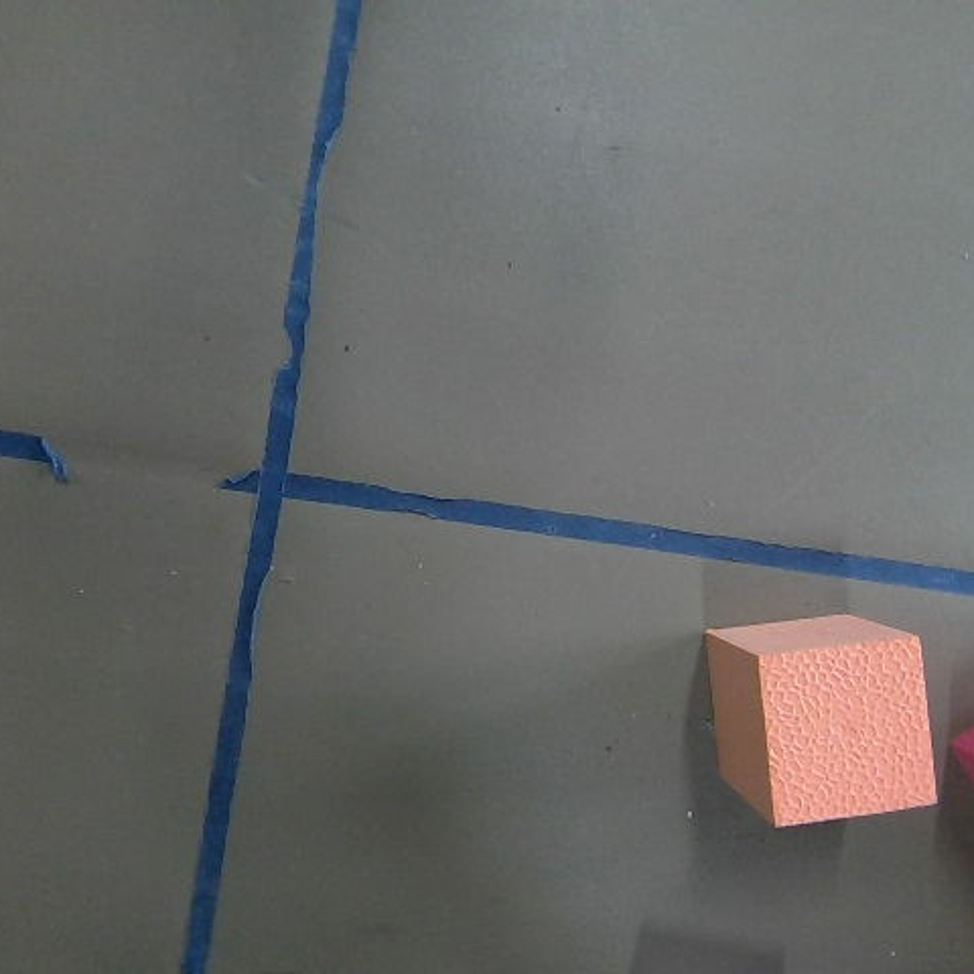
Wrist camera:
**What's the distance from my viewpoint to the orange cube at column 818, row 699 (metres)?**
I'd say 0.326m.

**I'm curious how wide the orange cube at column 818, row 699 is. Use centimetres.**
7.7cm, roughly.

